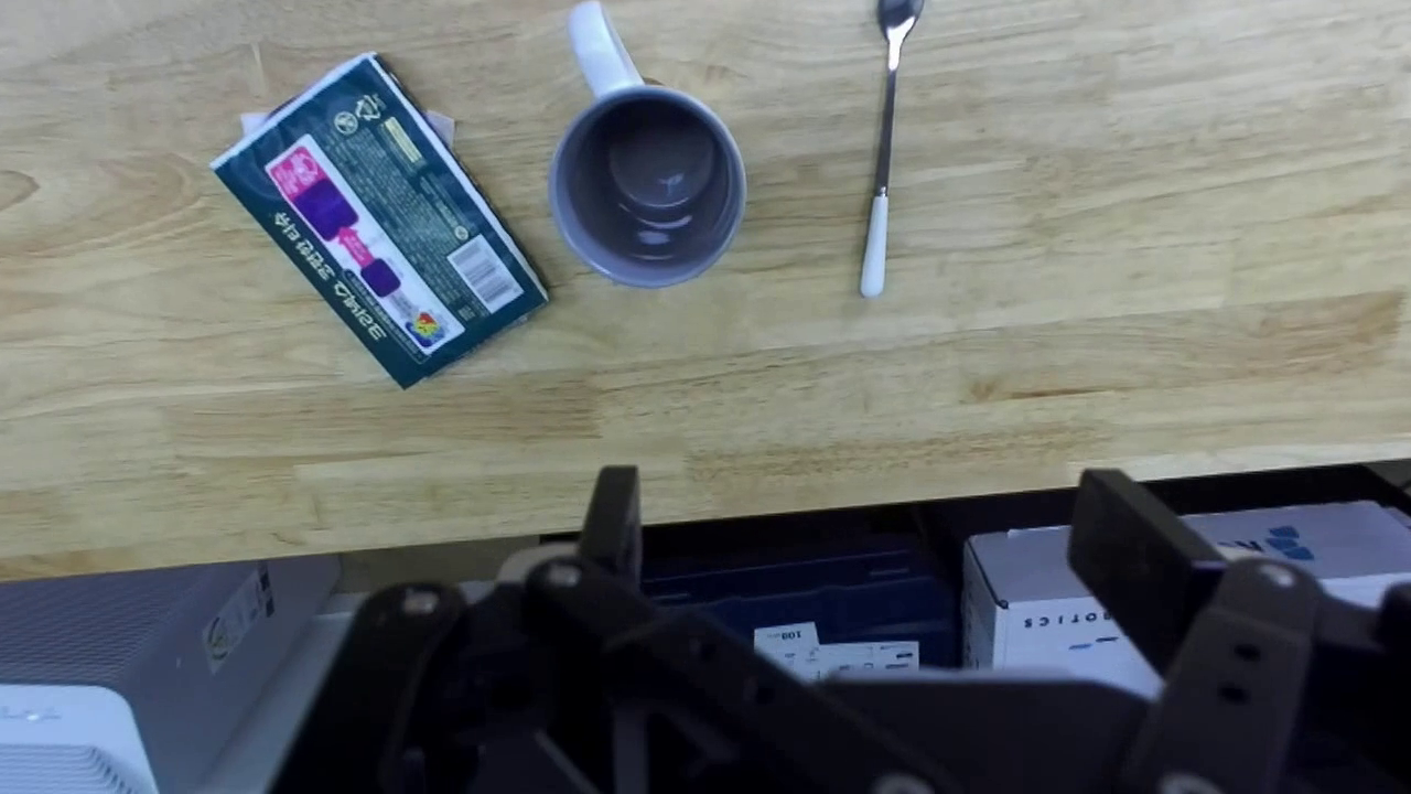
Is the dark green pack more than 15 cm wide, edge to edge?
no
How far off is the dark green pack from whoever took this picture in centimeters? Reply in plain English.
Approximately 44.3 cm.
Seen from the camera, which is farther off, the pale grey casing or the white carton? Reply in plain English.
The pale grey casing is the farther one.
